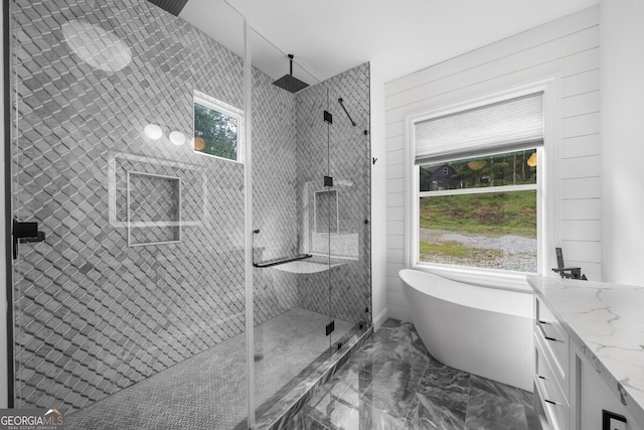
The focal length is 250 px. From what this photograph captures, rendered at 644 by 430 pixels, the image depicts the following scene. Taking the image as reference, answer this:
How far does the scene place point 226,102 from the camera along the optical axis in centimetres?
148

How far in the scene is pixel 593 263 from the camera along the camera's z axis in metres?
1.93

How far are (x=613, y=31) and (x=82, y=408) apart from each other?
3.75 metres

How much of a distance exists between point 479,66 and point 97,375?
363cm

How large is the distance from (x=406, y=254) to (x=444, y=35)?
2.15m

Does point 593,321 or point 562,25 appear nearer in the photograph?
point 593,321

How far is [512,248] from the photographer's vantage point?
95.0 inches

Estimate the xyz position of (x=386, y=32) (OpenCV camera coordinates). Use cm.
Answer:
(57, -160, 216)

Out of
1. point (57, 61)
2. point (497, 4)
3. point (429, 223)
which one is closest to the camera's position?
point (57, 61)

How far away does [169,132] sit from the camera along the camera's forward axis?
128cm

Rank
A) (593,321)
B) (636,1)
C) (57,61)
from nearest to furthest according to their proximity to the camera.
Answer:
(593,321)
(57,61)
(636,1)

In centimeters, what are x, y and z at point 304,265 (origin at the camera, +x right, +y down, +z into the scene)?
(-14, 41, 199)

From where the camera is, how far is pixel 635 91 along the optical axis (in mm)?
1415

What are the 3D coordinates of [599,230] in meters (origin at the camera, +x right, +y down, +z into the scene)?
(2.15, 0.12, 1.90)

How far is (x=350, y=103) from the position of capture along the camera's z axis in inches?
103

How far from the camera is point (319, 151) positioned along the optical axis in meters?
2.17

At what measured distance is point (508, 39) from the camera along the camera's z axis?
2273mm

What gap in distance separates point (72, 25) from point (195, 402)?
1.86 metres

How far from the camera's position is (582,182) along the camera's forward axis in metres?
1.97

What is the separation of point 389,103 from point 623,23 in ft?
5.82

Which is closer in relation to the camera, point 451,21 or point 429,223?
point 451,21

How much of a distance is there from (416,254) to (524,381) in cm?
136

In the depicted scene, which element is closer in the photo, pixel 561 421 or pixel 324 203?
pixel 561 421
